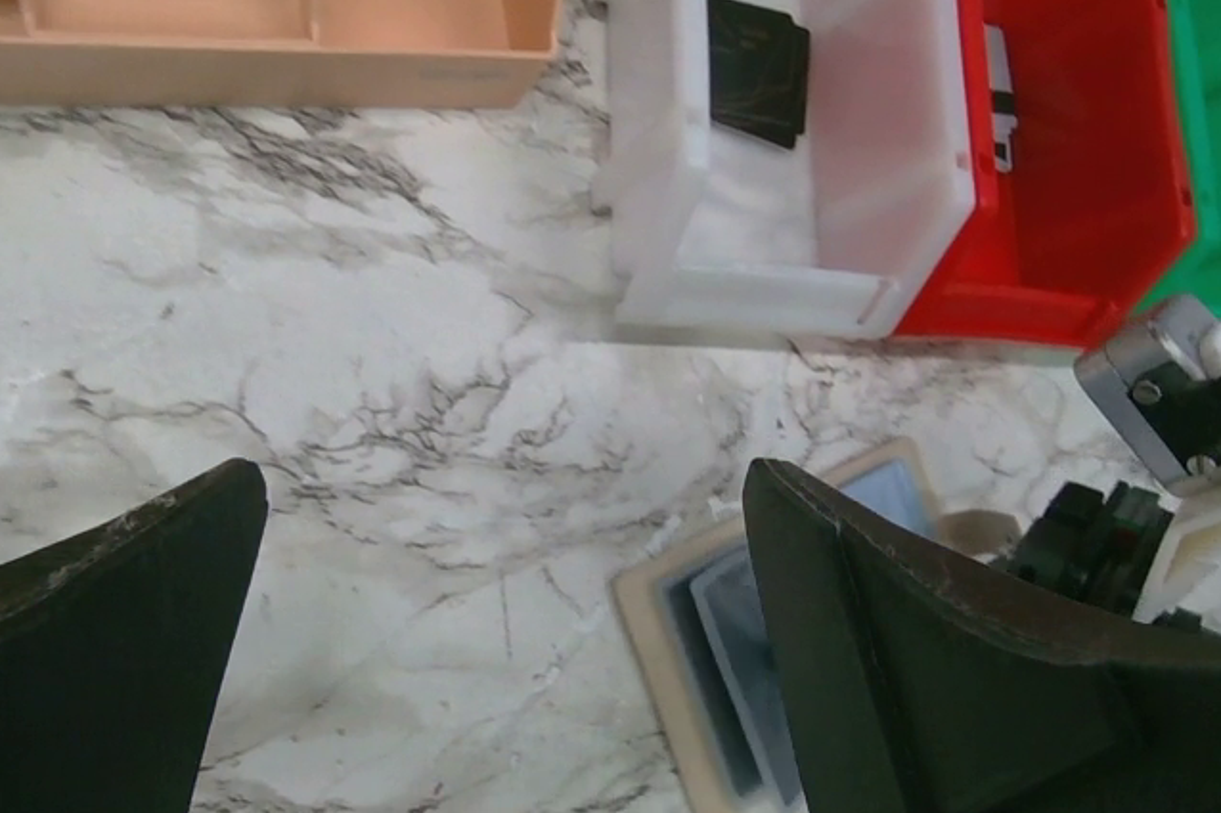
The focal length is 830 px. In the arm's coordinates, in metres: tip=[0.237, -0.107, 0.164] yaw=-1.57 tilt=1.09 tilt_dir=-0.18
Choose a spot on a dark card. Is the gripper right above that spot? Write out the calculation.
Dark card: at (756, 39)
Where the gripper would land: (380, 502)
Offset right in the picture ~ 0.155 m
Offset up in the picture ~ 0.202 m
Picture right, in the arm's axes = (cos(yaw), sin(yaw)) = (cos(-1.57), sin(-1.57)) = (0.001, -1.000)
Picture up, in the arm's axes = (-sin(yaw), cos(yaw)) = (1.000, 0.001)
Move = offset right * picture right + offset up * picture up = 0.155 * (0.001, -1.000) + 0.202 * (1.000, 0.001) = (0.202, -0.155) m
Goal = tip + move = (0.237, -0.107) + (0.202, -0.155) = (0.439, -0.262) m
Distance to move = sqrt(0.202**2 + (-0.155)**2) = 0.255 m
Lined up (within 0.02 m)? 0.255 >= 0.02, so no
